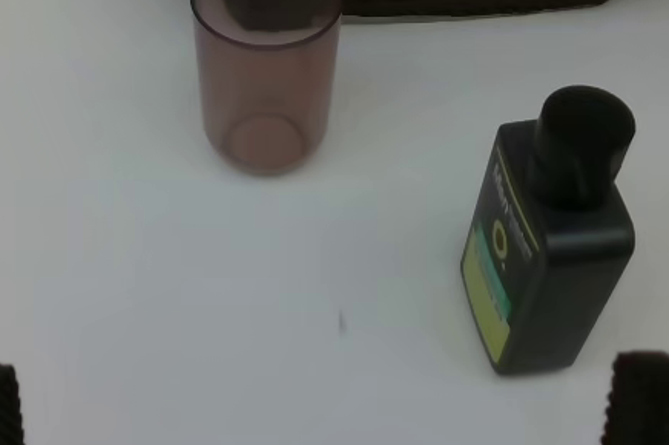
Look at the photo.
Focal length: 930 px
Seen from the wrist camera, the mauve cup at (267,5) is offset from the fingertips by 1cm to the left.
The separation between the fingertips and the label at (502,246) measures 26cm.
